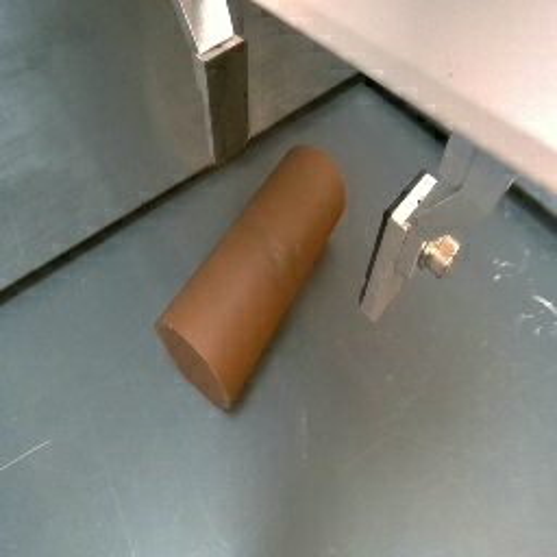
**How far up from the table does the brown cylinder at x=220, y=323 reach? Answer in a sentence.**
It stands 39mm high.

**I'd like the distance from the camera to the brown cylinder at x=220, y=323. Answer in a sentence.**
The depth is 130mm.

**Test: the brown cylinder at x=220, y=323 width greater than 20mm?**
yes

